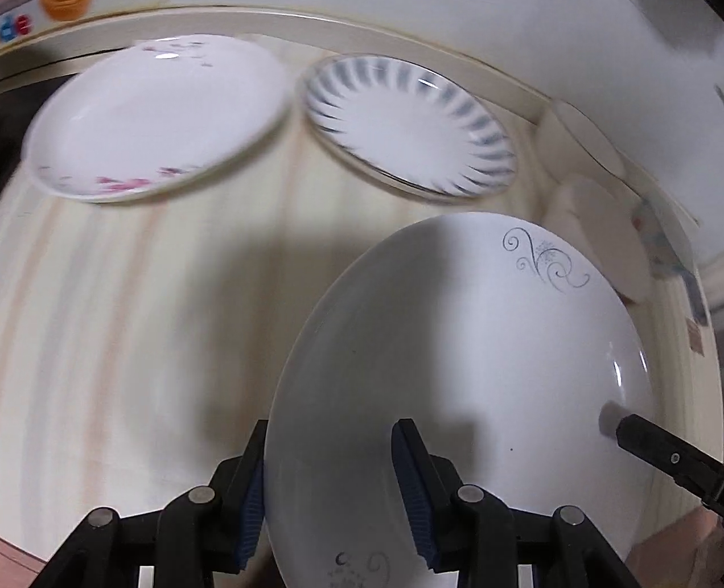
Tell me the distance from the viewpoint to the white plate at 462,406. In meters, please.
0.146 m.
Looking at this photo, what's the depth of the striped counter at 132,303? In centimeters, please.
17.6 cm.
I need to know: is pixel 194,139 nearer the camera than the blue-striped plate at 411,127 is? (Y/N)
Y.
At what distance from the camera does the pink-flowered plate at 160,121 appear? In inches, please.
9.3 in.
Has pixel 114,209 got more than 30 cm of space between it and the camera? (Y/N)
N.
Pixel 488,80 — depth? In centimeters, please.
32.3 cm.
